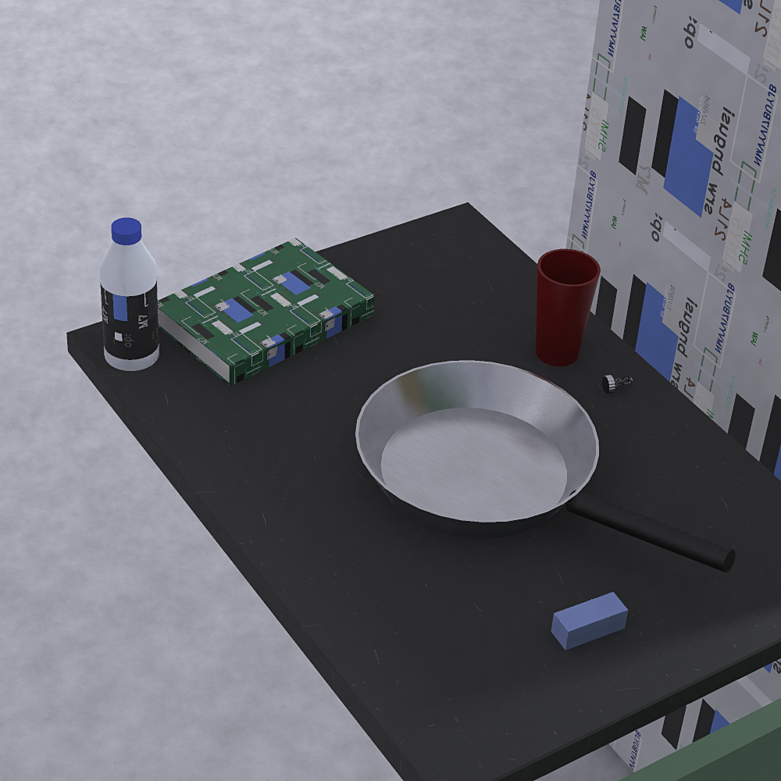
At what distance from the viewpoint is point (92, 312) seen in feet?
11.35

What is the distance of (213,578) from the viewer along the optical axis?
2.96 metres

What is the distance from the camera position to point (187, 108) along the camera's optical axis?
13.140ft

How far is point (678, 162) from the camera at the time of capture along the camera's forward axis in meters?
2.18

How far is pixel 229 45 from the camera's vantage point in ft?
13.83

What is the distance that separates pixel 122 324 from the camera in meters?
1.96

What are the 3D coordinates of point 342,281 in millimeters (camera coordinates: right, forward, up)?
(-53, 2088, 119)

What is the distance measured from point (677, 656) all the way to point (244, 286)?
0.65 metres

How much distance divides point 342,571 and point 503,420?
0.27 m

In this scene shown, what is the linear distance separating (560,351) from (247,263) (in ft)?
1.19

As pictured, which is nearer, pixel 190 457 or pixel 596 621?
pixel 596 621

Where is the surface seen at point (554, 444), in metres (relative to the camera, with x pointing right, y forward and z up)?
(0.167, 1.933, -0.055)

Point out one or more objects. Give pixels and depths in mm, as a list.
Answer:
- book (263,310): 2041 mm
- cup (563,304): 1974 mm

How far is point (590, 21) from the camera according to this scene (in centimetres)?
438.4

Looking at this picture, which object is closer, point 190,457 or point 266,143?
point 190,457

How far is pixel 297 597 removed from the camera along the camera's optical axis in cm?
175.7

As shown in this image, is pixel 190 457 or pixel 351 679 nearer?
pixel 351 679

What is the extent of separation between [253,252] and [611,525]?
193.1 cm
